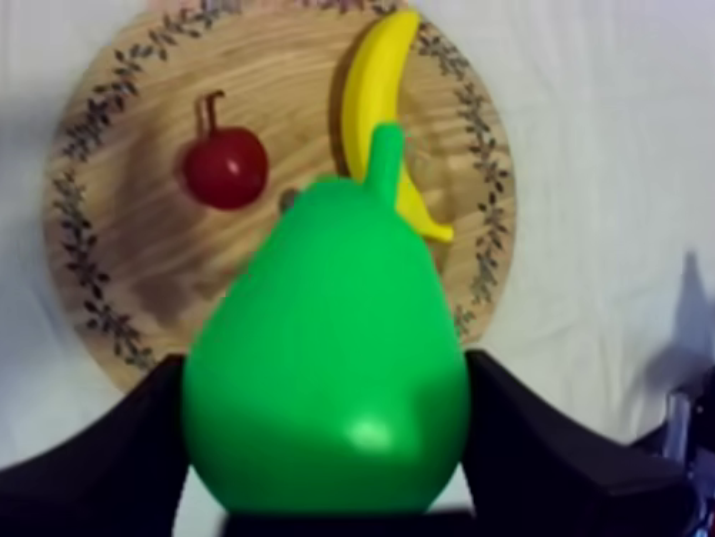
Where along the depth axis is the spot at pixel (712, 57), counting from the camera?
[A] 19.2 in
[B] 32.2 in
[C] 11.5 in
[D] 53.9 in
A
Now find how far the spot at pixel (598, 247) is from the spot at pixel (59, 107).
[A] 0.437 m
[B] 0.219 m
A
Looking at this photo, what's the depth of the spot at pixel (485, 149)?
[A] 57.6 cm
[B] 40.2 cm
B
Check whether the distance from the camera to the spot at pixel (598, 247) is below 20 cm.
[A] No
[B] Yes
A
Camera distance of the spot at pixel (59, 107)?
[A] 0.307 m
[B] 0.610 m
A
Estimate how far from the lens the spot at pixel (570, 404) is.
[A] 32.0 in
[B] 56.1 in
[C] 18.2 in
C
